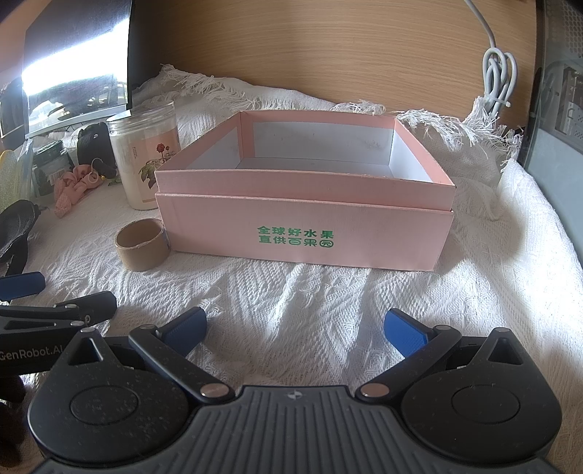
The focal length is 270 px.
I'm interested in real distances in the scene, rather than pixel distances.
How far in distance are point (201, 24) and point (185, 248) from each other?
1.284 feet

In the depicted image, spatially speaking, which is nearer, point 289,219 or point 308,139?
point 289,219

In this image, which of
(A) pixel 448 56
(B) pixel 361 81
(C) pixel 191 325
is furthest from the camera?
(B) pixel 361 81

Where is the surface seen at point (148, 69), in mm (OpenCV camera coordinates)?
(-281, -344, 380)

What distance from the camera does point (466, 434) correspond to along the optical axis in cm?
3.5

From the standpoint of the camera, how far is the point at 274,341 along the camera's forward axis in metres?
0.135

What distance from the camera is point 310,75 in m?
0.316

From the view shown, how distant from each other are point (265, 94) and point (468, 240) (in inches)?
12.51

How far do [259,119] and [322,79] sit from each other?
11.1 cm

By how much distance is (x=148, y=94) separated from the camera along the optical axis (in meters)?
0.365

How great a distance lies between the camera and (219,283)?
0.171 metres

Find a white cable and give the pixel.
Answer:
(499,80)

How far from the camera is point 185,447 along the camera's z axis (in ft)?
0.118

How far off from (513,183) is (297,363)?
0.847 ft

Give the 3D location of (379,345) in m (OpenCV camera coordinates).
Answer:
(0.046, 0.053, 0.131)

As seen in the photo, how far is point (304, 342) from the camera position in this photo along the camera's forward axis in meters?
0.135

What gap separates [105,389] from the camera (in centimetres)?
4.6

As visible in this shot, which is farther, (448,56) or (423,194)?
(448,56)
